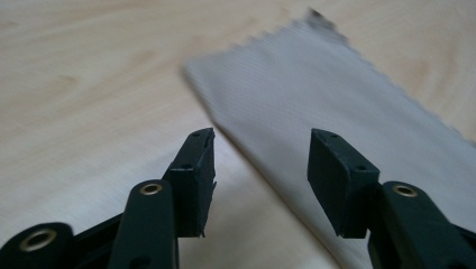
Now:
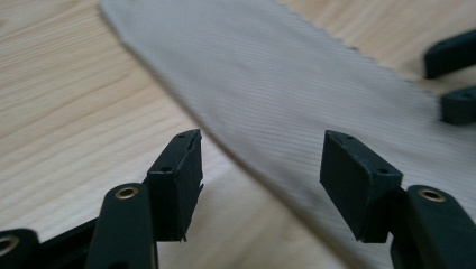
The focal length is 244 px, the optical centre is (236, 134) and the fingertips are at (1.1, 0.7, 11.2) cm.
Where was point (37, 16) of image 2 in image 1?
[112, 73]
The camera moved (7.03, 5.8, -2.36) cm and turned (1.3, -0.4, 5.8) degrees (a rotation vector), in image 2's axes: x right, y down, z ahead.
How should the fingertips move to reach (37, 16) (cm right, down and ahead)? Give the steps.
In image 1: (112, 73)
Lens distortion: small
With the camera's turn undone = (112, 73) rotated by (-1.3, 0.4, -5.8) degrees = (110, 92)
Disparity in y = 92 - 16 = 76 px
Pixels from centre = 92 - 134 = -42 px
Depth = (focal length · move down - pixels from centre · move ahead) / disparity = (244 · 5.8 - (-42) · (-2.36)) / 76 = (1415.2 - 99.12) / 76 = 1316.08 / 76 = 17.3 cm
Right of the camera ≈ -14.3 cm
Down from the camera ≈ -8.5 cm
Offset = (right, down, depth) - fingertips = (-14.3, -8.5, 17.3) - (1.1, 0.7, 11.2) = (-15.4, -9.2, 6.1) cm
If I closed now, would that point be between the fingertips? no
